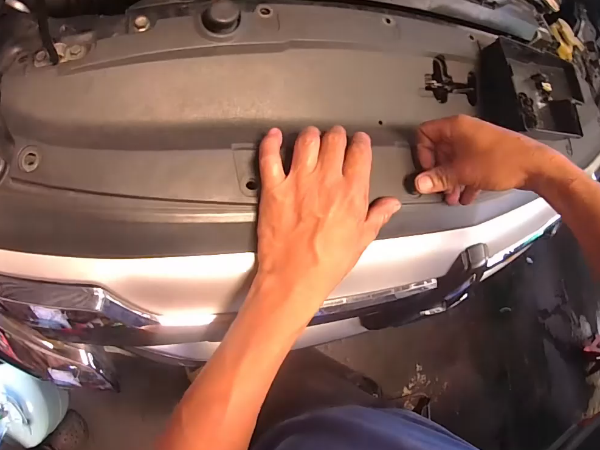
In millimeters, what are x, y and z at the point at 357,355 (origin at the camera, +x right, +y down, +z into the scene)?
(214, 496, 1353)

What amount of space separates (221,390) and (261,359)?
0.128 ft

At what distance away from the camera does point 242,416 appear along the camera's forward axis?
0.859 ft

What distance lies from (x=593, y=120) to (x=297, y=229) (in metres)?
0.65

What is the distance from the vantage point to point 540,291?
1.66 meters

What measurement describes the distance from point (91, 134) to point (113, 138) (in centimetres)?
2.0

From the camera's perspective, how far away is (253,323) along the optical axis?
274 mm

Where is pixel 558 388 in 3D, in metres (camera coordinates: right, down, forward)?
(1.479, 0.922, 1.617)

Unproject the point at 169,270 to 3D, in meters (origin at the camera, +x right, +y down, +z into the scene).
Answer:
(-0.106, 0.035, 0.288)

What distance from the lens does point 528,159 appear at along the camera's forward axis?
10.55 inches

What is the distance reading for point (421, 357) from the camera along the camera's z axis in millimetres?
1414

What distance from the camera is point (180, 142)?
0.28 m

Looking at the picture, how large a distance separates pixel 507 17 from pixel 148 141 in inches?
21.79

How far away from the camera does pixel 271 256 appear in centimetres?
29.1

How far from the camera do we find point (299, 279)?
27.8 cm

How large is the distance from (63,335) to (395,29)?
0.93 metres

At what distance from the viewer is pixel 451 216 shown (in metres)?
0.43

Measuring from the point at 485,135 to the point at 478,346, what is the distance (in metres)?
1.51
